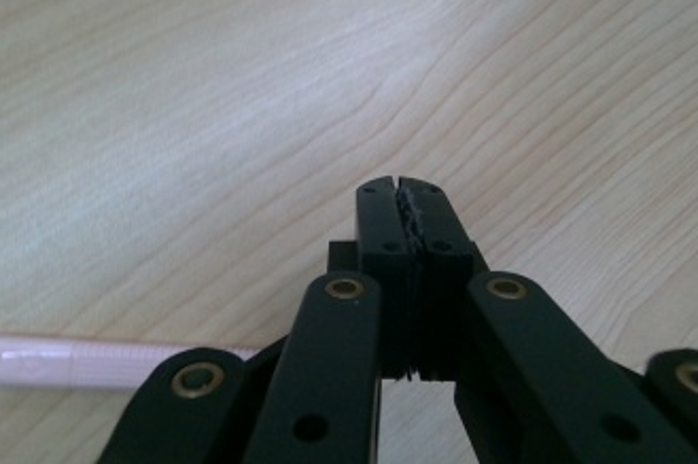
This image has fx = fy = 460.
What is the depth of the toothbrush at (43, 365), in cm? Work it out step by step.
True size ≈ 1.3 cm
Edges: (43, 386), (44, 340)
Apparent size = √((44 - 43)² + (386 - 340)²) = 46 px
Distance from the camera = focal length × true size / apparent size = 460 × 1.3 / 46 = 13.0 cm
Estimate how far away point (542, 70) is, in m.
0.165
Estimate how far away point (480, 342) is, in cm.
6.9
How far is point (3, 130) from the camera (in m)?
0.126
